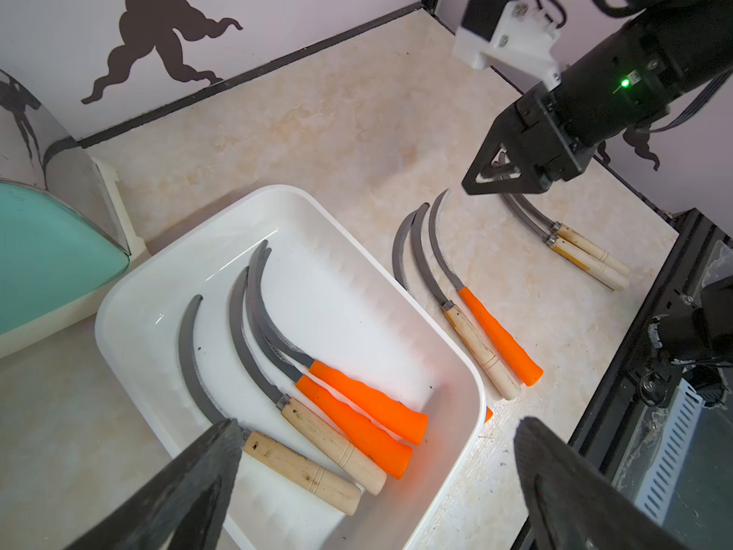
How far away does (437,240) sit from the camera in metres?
0.47

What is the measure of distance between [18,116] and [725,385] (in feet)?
2.97

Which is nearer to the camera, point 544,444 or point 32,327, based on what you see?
point 544,444

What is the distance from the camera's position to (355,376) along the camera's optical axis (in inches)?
14.89

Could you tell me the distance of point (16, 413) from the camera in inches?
12.27

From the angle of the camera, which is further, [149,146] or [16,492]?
[149,146]

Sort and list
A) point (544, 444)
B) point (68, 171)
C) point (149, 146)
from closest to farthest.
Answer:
point (544, 444), point (68, 171), point (149, 146)

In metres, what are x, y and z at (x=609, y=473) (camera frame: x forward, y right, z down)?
(0.386, 0.303, 0.231)

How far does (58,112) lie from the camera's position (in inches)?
16.13

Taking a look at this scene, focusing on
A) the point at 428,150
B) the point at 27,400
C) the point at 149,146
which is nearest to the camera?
the point at 27,400

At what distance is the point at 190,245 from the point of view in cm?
33.5

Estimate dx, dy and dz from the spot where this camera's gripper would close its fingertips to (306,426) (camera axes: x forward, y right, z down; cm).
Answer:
(23.7, -6.5, 10.3)

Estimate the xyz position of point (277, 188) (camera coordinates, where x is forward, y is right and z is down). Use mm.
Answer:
(371, -107, -99)

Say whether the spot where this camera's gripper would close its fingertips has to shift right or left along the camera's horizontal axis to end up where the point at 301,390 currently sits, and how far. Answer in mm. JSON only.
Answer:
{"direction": "left", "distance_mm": 75}

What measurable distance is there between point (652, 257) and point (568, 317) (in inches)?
9.26

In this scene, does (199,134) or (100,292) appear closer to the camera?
(100,292)

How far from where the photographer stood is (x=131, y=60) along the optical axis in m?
0.43

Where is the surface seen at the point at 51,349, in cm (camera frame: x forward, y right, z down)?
(33.4, -33.1, 7.2)

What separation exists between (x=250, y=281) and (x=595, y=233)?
57.3 cm

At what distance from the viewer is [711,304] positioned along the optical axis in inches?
15.08

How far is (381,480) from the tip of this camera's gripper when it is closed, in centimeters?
27.5

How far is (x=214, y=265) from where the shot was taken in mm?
372

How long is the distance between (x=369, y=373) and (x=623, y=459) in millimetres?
343

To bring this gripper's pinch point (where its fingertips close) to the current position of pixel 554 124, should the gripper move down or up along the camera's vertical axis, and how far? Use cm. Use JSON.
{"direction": "up", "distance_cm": 14.6}

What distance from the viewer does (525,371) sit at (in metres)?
0.40

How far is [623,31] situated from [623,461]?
17.86 inches

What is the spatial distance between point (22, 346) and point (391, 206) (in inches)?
17.54
